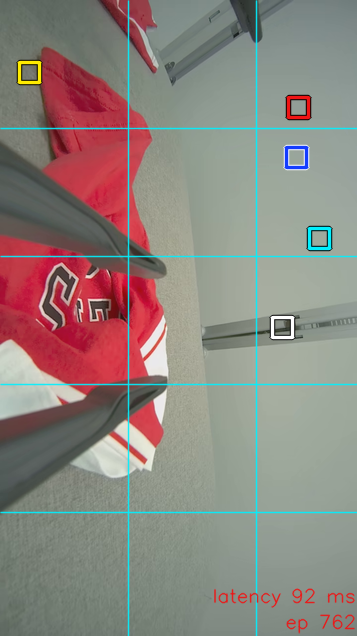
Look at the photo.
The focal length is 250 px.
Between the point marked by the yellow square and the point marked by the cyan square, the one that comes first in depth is the point marked by the yellow square.
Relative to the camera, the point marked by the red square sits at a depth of 67 centimeters.
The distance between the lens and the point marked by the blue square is 66 centimeters.
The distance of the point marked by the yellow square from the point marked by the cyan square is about 63 centimeters.
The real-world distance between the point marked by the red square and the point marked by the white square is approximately 62 centimeters.
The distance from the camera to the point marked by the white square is 63 centimeters.
